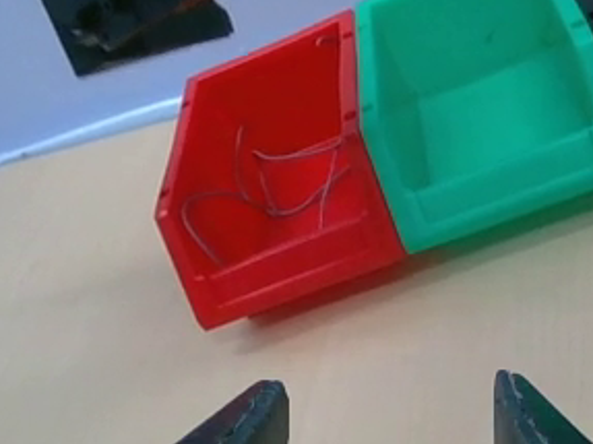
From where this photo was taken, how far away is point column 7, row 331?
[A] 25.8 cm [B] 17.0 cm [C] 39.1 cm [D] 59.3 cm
D
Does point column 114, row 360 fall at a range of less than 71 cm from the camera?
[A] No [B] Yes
B
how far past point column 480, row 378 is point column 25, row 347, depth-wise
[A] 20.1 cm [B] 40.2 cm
A
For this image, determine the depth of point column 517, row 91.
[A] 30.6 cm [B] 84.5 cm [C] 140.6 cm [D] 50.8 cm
D
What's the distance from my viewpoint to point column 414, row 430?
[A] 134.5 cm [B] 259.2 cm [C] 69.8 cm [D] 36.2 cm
D
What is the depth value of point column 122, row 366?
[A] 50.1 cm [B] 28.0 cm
A
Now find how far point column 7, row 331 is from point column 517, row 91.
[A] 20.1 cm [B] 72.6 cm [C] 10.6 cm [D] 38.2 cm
D
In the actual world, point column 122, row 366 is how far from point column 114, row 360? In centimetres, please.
1.1 cm.
